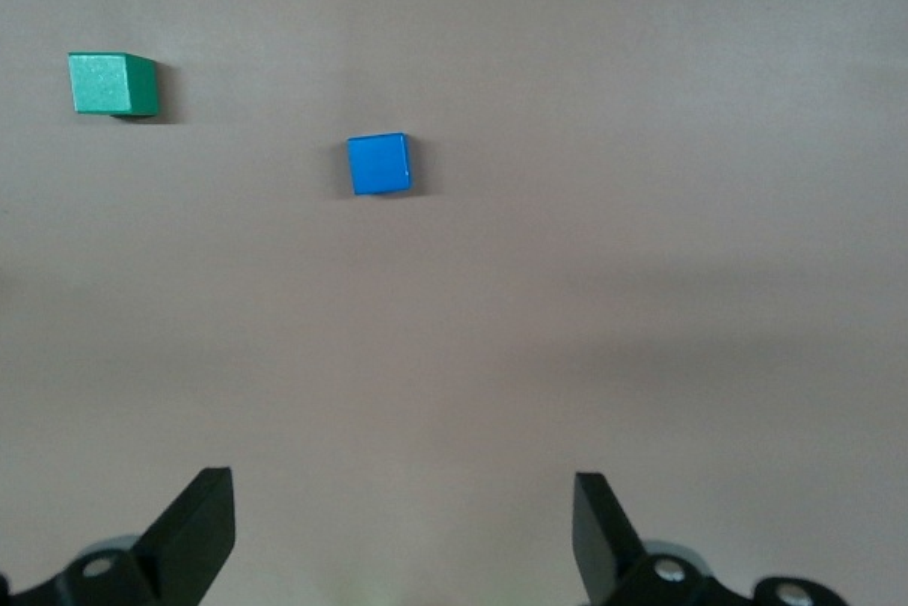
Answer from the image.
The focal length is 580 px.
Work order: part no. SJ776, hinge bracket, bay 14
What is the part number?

The part number is SJ776.

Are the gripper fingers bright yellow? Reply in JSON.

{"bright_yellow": false, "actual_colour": "black"}

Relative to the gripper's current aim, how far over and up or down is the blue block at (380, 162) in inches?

left by 2 inches and up by 5 inches

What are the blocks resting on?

A plain greyish-beige surface

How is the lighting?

The lighting is soft and rather dim, with faint shadows beside the blocks.

